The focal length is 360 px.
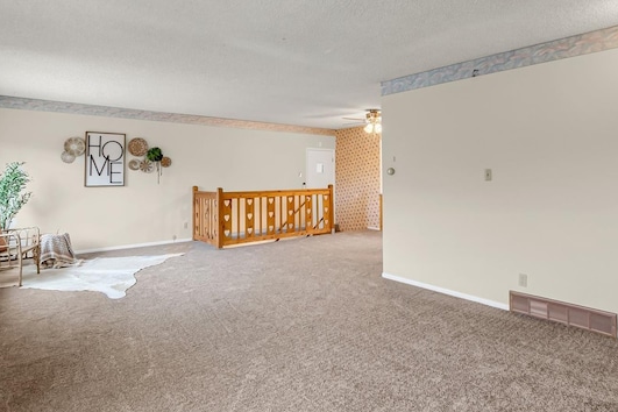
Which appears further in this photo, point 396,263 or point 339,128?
point 339,128

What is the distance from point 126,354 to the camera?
106 inches

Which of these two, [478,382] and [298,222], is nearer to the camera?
[478,382]

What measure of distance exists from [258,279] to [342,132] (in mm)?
5634

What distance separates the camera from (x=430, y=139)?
405 centimetres

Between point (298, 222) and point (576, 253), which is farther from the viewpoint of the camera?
point (298, 222)

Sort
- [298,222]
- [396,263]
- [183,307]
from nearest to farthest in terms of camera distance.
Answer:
[183,307]
[396,263]
[298,222]

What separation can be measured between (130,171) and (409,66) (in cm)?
528

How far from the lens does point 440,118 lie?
3.94 metres

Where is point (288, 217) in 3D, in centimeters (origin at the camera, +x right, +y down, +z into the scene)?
(-43, 24, 777)

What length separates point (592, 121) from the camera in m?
2.85

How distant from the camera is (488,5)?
8.23 ft

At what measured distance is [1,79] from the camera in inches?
186

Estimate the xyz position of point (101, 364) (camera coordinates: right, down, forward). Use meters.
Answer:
(-1.43, 1.10, 2.56)

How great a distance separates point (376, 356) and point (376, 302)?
1.18 meters

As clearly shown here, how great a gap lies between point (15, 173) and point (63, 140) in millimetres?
999

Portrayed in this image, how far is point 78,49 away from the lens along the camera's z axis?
11.8 ft

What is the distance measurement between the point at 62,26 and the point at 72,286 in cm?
290

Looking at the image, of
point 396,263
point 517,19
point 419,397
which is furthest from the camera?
point 396,263

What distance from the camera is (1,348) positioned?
2.85 m

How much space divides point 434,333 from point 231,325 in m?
1.76

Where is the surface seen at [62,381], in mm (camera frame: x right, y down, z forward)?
(-1565, 1118, 2368)

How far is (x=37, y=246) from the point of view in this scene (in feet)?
17.1
